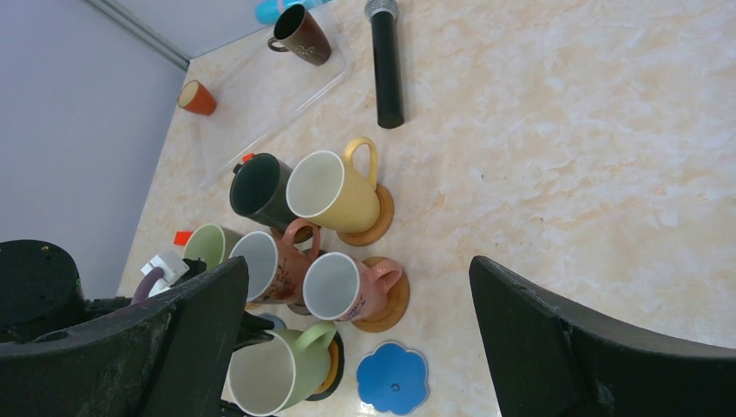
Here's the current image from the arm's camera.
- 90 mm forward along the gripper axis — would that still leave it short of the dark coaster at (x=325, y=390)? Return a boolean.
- False
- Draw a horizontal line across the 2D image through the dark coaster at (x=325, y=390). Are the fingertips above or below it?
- Above
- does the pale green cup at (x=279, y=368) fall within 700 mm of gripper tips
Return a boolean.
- True
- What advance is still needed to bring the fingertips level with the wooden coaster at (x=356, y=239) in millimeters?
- ~207 mm
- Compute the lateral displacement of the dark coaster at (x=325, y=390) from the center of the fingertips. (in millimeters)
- Left by 47 mm
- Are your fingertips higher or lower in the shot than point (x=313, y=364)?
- Higher
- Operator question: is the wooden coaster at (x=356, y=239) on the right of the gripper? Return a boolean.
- False
